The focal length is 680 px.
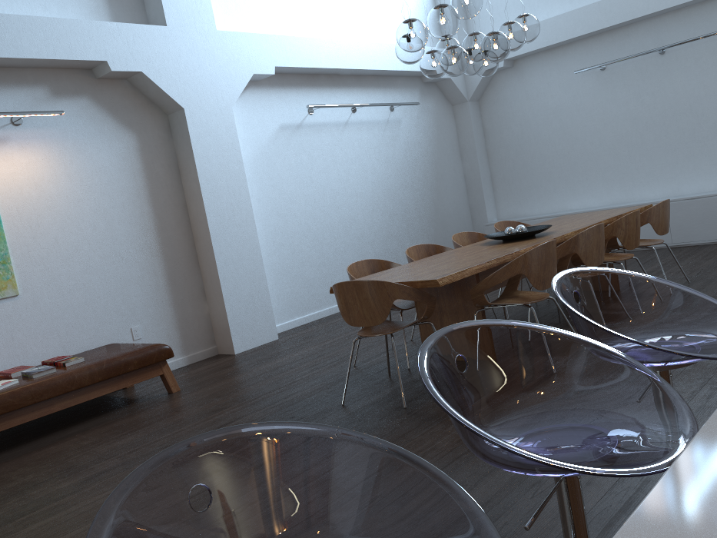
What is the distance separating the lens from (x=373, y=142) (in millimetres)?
9361

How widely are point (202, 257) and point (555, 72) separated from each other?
5.93m

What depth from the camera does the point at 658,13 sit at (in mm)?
8678

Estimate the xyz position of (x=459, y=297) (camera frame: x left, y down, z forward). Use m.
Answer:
(-0.75, 0.21, 5.04)

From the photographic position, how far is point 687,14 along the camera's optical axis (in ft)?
28.2

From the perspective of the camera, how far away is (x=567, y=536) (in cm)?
132

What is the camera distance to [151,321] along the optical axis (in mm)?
6745

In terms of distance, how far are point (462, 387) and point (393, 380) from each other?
141 inches

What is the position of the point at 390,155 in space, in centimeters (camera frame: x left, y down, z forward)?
(-46, -160, 960)

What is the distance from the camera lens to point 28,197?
598cm

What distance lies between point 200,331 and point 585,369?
6.08 m

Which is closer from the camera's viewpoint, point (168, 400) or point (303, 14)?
point (168, 400)

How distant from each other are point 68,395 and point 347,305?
241cm

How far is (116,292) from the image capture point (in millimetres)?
6506

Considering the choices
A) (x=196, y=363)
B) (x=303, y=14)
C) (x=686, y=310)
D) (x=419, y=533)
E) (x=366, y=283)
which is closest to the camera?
(x=419, y=533)

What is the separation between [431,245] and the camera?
6.37m

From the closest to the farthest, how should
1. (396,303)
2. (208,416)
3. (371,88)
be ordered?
(208,416), (396,303), (371,88)

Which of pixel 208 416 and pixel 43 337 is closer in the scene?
pixel 208 416

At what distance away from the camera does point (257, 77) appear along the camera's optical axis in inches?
304

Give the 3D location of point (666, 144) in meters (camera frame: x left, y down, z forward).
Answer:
(-4.12, -1.66, 9.05)

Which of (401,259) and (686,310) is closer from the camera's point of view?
(686,310)

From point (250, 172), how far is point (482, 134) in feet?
15.0

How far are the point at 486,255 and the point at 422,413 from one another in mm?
1501
